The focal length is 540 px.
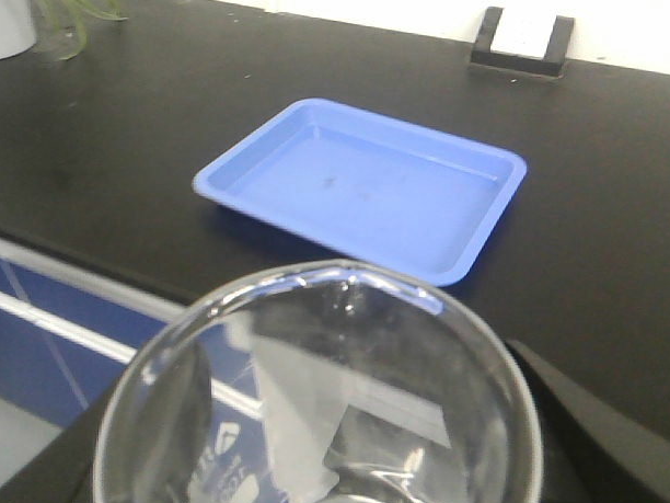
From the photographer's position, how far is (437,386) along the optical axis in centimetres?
11.7

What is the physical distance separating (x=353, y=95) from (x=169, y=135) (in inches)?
11.25

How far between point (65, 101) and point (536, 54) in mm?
752

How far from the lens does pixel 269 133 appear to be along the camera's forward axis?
27.92 inches

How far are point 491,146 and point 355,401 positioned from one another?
1.970 feet

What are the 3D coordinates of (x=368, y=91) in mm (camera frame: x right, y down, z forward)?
(53, -254, 851)

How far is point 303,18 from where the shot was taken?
3.556 ft

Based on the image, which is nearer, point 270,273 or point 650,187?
point 270,273

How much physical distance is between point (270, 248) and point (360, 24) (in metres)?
0.659

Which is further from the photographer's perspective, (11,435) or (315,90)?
(11,435)

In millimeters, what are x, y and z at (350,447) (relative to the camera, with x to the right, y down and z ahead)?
(4, 45, 127)

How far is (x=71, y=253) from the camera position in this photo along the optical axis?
0.579 meters

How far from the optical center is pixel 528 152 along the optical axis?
0.720 metres

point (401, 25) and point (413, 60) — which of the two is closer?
point (413, 60)

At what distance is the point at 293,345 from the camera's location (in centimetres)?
12.2

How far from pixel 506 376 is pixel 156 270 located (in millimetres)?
506

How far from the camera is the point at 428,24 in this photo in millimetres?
1008

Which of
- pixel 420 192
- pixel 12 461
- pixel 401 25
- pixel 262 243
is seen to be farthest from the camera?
pixel 12 461

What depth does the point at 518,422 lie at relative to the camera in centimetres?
9.5

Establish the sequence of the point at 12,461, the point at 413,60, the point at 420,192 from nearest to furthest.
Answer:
the point at 420,192, the point at 413,60, the point at 12,461

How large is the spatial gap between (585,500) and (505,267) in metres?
0.496

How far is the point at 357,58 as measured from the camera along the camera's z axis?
37.01 inches

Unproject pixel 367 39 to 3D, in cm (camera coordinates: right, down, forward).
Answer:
(6.0, -39.4, 100.0)
